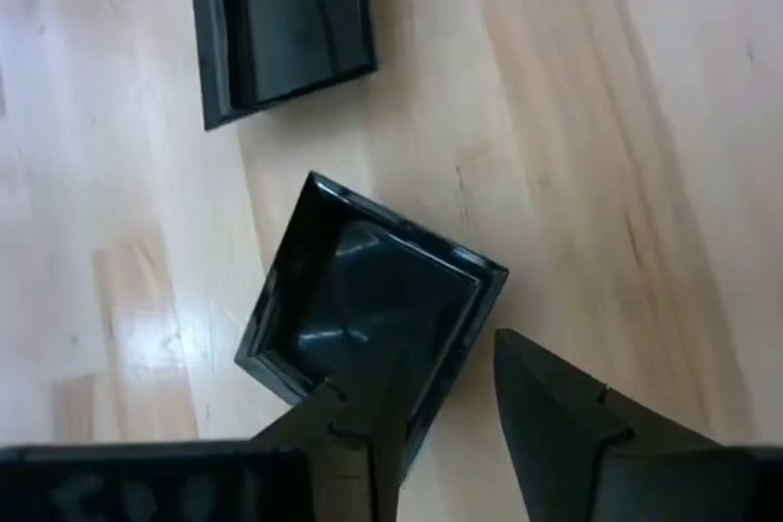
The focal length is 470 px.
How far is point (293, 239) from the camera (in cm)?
12.3
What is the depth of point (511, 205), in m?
0.121
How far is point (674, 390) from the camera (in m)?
0.106
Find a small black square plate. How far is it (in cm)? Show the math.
Position in the image: (371, 277)
Edge pixels: (270, 271), (460, 368)
Size in pixels = √((460 - 270)² + (368 - 271)²) = 213 px
Actual size ≈ 5.5 cm
Distance from the camera = focal length × actual size / size in pixels = 470 × 5.5 / 213 = 12.1 cm
